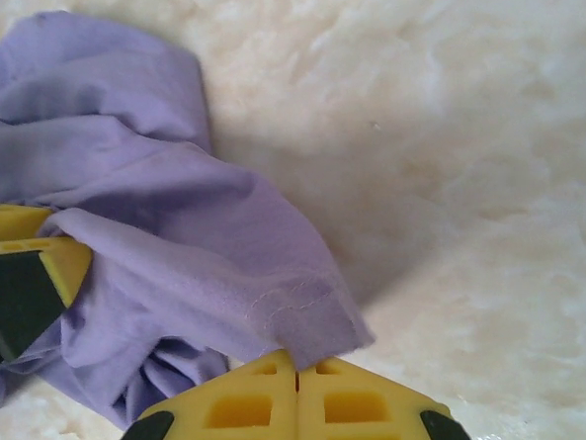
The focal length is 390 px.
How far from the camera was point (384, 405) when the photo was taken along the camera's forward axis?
6.6 centimetres

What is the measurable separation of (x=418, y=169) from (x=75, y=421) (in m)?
0.302

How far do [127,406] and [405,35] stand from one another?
0.275m

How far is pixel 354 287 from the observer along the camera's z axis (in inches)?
8.48

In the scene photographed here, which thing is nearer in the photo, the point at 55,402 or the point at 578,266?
the point at 578,266

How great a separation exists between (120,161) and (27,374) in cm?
21.2

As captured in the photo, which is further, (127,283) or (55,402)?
(55,402)

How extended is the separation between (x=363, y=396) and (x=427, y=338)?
14.0cm

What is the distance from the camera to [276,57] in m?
0.257

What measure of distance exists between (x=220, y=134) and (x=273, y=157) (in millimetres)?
46

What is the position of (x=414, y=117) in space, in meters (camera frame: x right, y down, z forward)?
(0.067, -0.057, 0.214)

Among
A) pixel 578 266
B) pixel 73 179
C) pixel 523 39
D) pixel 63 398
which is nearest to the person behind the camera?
pixel 578 266

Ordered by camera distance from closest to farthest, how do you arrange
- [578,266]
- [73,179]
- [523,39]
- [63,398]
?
[578,266] → [523,39] → [73,179] → [63,398]

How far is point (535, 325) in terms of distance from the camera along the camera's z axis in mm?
177

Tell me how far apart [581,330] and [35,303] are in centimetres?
26.0

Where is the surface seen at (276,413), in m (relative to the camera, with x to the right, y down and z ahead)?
(-0.003, 0.032, 0.064)

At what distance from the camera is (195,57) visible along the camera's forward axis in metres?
0.287

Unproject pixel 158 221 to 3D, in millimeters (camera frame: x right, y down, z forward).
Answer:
(-80, 1, 232)

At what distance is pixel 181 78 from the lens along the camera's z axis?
263 millimetres

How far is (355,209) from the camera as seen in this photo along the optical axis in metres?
0.221

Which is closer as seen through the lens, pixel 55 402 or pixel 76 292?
pixel 76 292

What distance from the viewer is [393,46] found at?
224 millimetres

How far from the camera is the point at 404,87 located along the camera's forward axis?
219 mm
